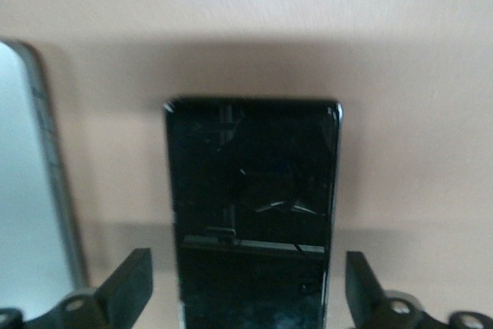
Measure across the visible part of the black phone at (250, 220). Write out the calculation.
Actual span: about 6.9 cm
Edge pixels: (174, 220), (333, 220)
Span in pixels = 333 - 174 = 159 px
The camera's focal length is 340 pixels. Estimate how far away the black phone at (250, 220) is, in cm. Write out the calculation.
Distance = focal length * actual span / span in pixels = 340 * 6.9 / 159 = 14.8 cm
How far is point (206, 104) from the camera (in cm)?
12.8
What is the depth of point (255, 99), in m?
0.130
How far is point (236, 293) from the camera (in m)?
0.154
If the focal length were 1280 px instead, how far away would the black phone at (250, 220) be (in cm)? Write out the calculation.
Distance = focal length * actual span / span in pixels = 1280 * 6.9 / 159 = 55.5 cm
